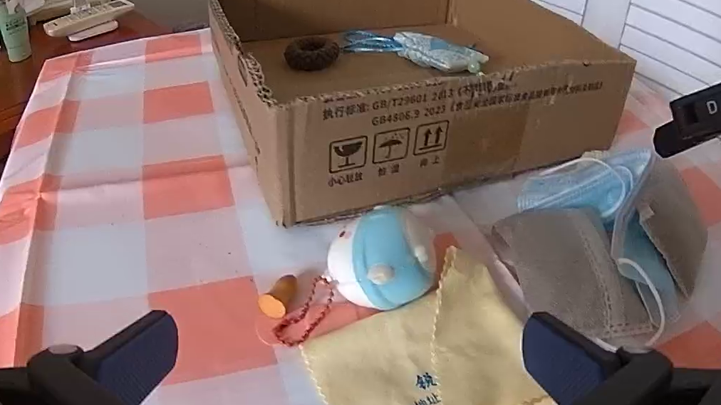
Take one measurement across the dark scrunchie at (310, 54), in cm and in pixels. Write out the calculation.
Physical size ≈ 4.5 cm
Edges: (284, 55), (340, 51)
Size in pixels = √((340 - 284)² + (55 - 51)²) = 56 px
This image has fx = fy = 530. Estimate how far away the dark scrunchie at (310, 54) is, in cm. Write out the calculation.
Depth = focal length · physical size / size in pixels = 530 · 4.5 / 56 = 42.6 cm
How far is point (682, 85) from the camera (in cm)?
49.1
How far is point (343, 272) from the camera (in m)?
0.232
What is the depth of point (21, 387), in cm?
7.9
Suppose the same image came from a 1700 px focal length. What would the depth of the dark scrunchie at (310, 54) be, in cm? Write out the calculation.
Depth = focal length · physical size / size in pixels = 1700 · 4.5 / 56 = 136.6 cm
